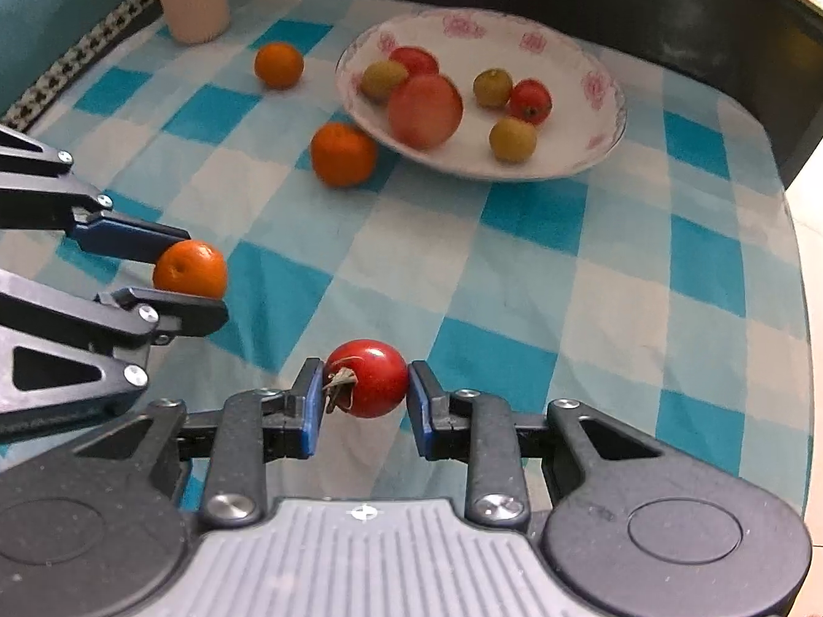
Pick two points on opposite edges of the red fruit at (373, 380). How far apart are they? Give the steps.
Physical span ≈ 2.4 cm
Endpoints: (351, 340), (390, 411)
Apparent span = √((390 - 351)² + (411 - 340)²) = 81 px
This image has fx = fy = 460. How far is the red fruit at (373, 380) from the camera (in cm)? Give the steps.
Depth = focal length · physical span / apparent span = 460 · 2.4 / 81 = 13.6 cm
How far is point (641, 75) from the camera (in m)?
0.293
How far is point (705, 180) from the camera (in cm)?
23.9
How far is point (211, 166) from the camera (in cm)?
26.1
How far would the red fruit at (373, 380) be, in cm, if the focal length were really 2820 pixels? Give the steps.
Depth = focal length · physical span / apparent span = 2820 · 2.4 / 81 = 83.6 cm
